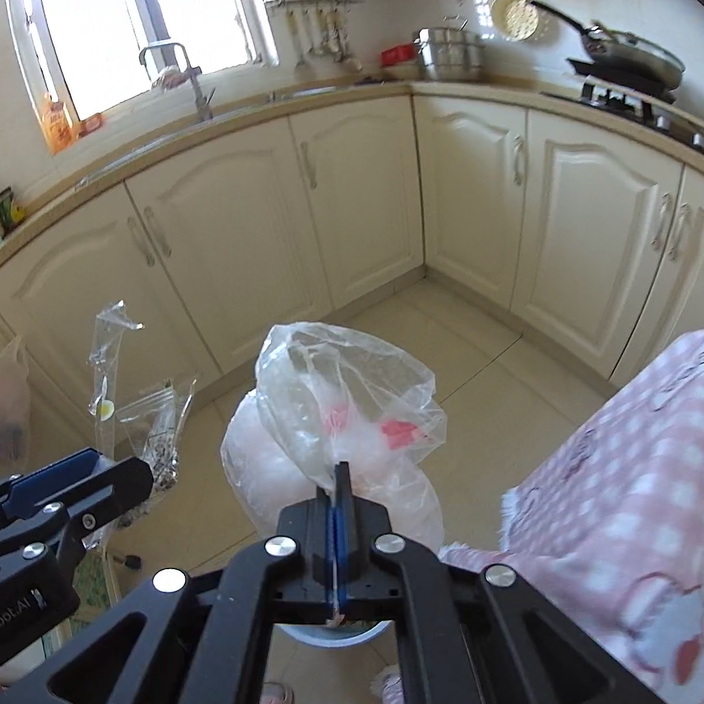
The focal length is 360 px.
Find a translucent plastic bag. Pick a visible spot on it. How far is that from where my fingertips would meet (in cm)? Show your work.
Where the fingertips would meet: pixel (330, 483), depth ≈ 12.9 cm
Translucent plastic bag: pixel (338, 393), depth ≈ 12.6 cm
Forward = object depth - fingertip depth = 12.6 - 12.9 = -0.3 cm
Right of the fingertips ≈ 0.3 cm
Down from the fingertips ≈ -3.4 cm
Distance = sqrt(forward^2 + right^2 + down^2) = sqrt((-0.3)^2 + 0.3^2 + (-3.4)^2) = 3.4 cm
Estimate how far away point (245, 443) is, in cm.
13.7
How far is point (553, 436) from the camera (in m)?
0.83
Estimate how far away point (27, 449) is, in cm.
66.7
